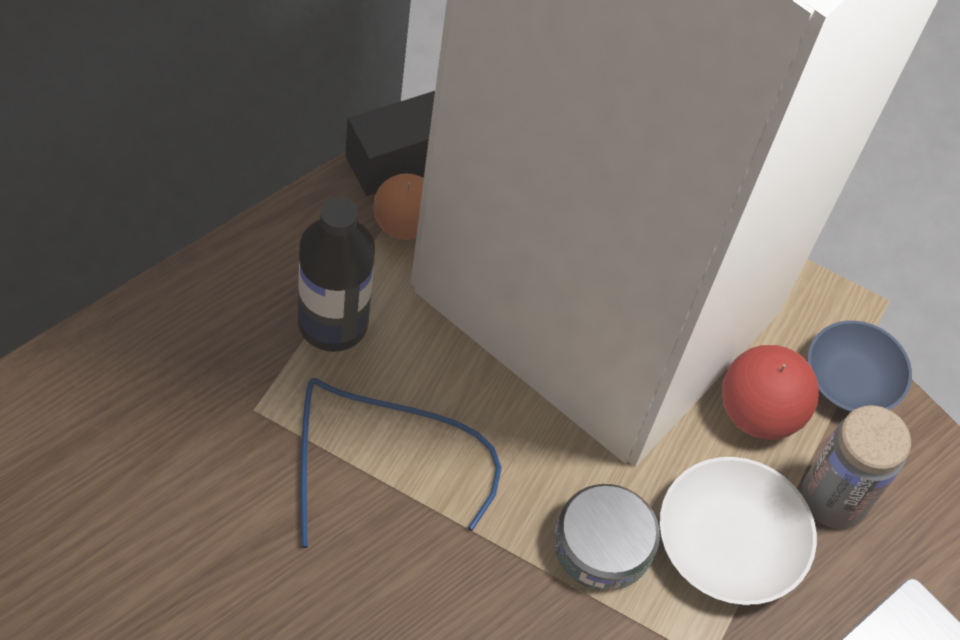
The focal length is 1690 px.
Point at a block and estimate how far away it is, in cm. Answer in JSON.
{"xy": [389, 141], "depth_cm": 154.1}
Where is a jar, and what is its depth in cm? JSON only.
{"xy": [856, 466], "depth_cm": 136.5}
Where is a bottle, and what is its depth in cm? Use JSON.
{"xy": [335, 278], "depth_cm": 139.0}
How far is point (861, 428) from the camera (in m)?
1.370
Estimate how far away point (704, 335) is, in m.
1.316
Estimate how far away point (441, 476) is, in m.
1.446
